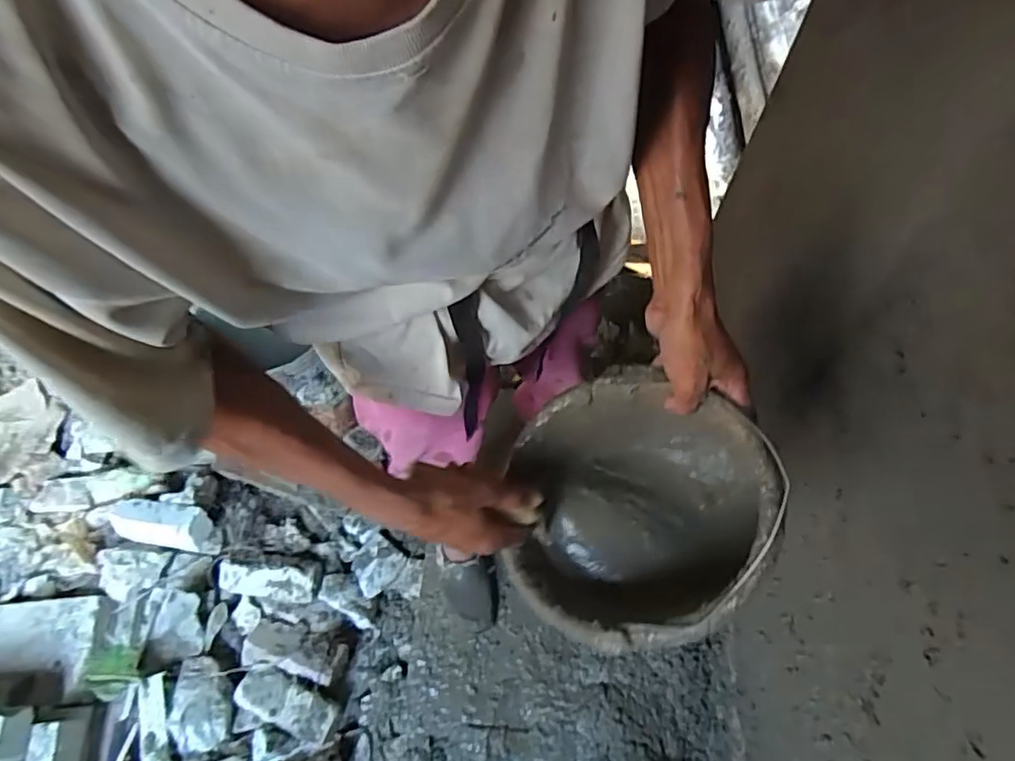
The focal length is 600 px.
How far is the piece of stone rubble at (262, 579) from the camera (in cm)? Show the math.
Edge pixels: (218, 570), (319, 581)
Physical span ≈ 22.0 cm
Span in pixels = sqrt((319 - 218)^2 + (581 - 570)^2) = 102 px
Distance = focal length * physical span / span in pixels = 600 * 22.0 / 102 = 129.4 cm
